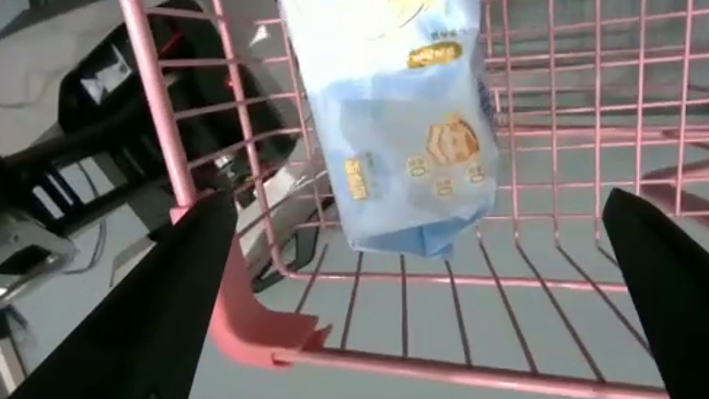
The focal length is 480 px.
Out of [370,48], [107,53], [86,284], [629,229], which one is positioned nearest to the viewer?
[629,229]

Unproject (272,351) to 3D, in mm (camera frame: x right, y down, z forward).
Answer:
(-38, 69, 220)

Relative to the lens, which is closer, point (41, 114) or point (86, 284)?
point (41, 114)

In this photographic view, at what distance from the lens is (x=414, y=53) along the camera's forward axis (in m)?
0.19

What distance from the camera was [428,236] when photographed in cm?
20.9

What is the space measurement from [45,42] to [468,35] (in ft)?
2.79

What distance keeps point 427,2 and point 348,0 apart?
30 mm

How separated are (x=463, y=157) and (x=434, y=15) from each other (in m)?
0.06

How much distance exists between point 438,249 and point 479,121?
0.187 feet

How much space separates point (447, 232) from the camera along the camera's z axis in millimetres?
207

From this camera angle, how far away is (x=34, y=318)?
4.610 feet

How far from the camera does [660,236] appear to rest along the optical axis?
0.339ft

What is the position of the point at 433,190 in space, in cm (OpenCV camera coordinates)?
(3.2, -0.4, 20.0)

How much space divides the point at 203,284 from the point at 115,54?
85.1 centimetres

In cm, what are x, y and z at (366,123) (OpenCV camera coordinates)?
(0.4, -3.1, 19.9)

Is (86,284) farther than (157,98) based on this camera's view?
Yes

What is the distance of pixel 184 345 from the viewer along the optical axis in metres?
0.10

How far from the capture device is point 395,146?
198mm

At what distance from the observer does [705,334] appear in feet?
0.28

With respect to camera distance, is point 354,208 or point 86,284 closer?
point 354,208

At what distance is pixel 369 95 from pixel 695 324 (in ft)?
0.46

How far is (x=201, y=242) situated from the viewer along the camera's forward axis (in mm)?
108

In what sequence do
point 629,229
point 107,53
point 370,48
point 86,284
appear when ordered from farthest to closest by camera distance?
point 86,284 → point 107,53 → point 370,48 → point 629,229
